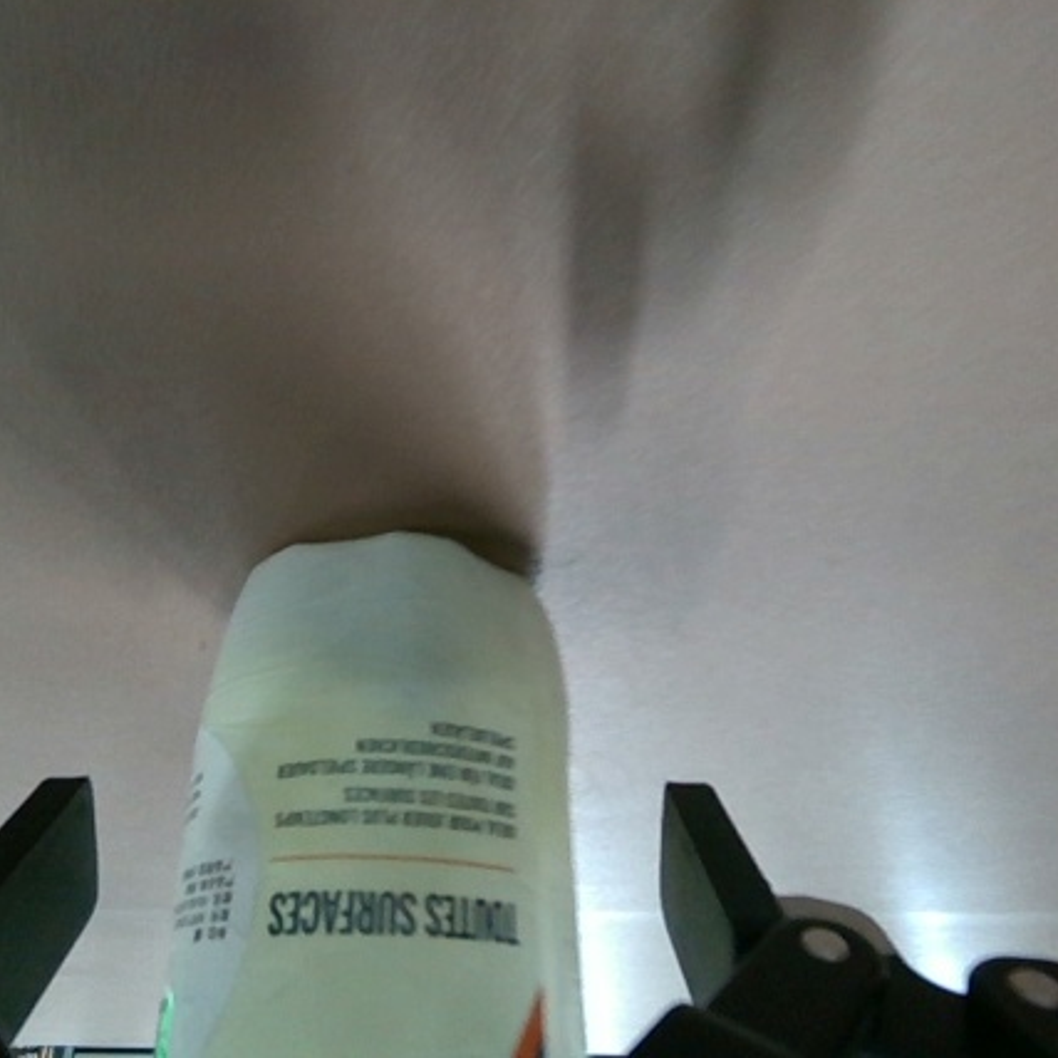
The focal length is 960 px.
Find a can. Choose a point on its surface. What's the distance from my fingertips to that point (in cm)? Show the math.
Where the fingertips would meet: pixel (378, 837), depth: about 16.4 cm
Can: pixel (382, 808), depth: about 14.8 cm
Forward = object depth - fingertip depth = 14.8 - 16.4 = -1.6 cm
Right of the fingertips: about 0.2 cm
Down from the fingertips: about -1.1 cm
Distance = sqrt(forward^2 + right^2 + down^2) = sqrt((-1.6)^2 + 0.2^2 + (-1.1)^2) = 2.0 cm
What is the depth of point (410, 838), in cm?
14.5
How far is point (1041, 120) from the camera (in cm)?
11.5
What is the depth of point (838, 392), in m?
0.158
